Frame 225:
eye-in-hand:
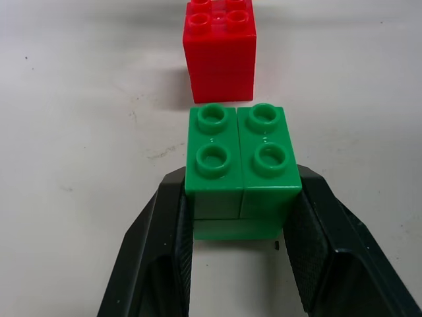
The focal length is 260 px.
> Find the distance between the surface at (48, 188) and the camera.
0.118 metres.
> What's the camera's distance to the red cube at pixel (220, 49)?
0.109 metres.
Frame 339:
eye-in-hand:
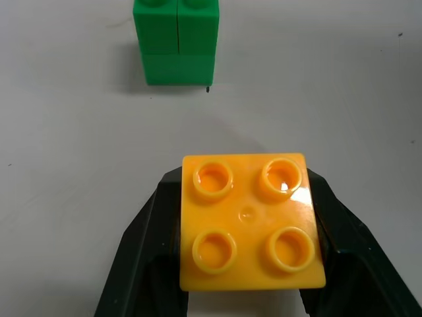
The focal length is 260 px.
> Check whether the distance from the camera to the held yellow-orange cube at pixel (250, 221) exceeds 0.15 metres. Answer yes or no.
No.
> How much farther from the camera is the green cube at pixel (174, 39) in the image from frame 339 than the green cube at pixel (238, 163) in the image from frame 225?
0.026 metres.
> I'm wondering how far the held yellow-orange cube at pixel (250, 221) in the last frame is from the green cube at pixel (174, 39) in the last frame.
0.077 metres.
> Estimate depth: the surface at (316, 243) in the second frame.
0.064 metres.
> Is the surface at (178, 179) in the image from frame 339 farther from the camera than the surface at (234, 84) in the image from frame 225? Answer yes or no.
No.
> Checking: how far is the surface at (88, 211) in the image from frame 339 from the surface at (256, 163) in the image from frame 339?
0.065 metres.
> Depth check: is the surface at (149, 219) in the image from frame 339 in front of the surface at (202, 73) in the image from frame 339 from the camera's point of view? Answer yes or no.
Yes.
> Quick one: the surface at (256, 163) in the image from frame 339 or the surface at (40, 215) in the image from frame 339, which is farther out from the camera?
The surface at (40, 215) in the image from frame 339.
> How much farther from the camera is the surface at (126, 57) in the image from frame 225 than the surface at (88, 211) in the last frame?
0.069 metres.
